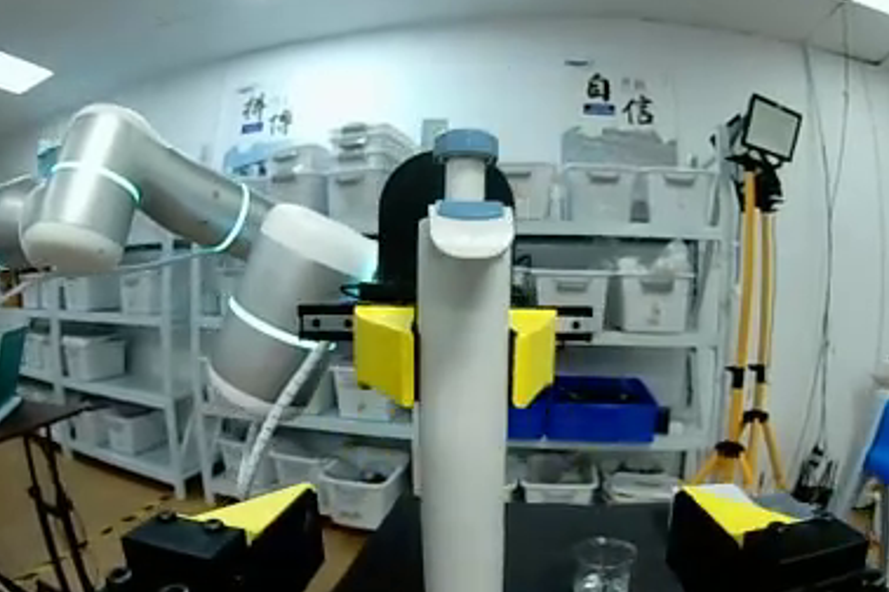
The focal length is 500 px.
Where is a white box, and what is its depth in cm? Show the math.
Location: (600, 191)
Edge pixels: (567, 192), (633, 192)
Size in the image = 633 - 567 = 66 px
Actual size ≈ 26.3 cm
Distance from the camera = focal length · actual size / size in the image = 500 · 26.3 / 66 = 199.2 cm
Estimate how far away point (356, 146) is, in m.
1.940
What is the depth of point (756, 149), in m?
1.538
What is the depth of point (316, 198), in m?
2.013
